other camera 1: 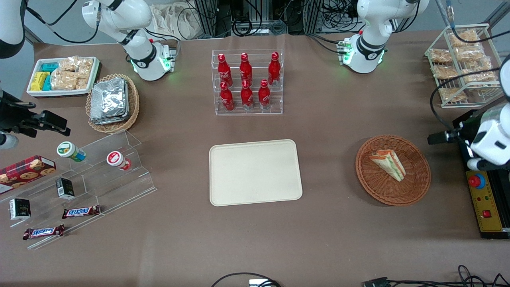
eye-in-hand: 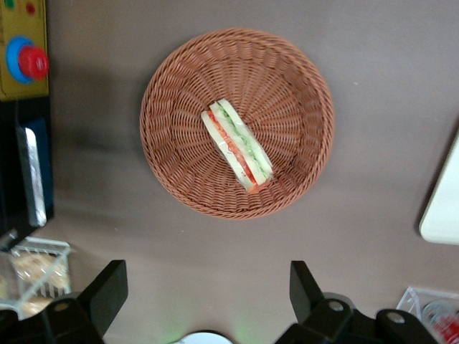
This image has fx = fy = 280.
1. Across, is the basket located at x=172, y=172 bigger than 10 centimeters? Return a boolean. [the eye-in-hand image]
true
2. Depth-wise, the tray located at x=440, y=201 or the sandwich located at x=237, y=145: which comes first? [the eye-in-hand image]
sandwich
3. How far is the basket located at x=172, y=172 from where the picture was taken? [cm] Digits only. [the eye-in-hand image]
47.4
